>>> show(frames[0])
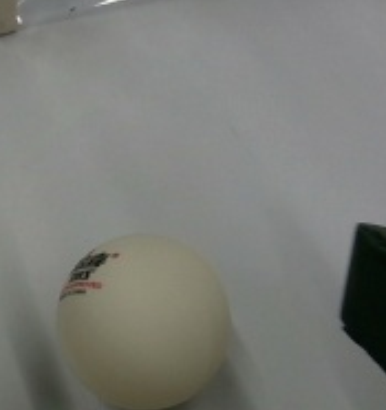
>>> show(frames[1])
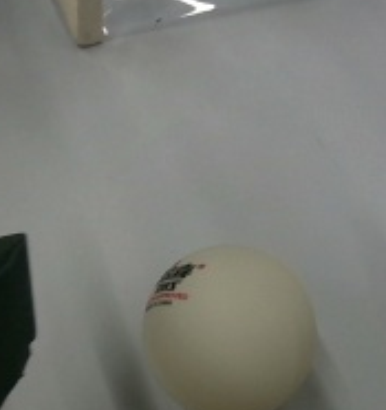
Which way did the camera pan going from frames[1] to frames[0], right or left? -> right
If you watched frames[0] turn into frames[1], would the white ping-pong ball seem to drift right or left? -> right
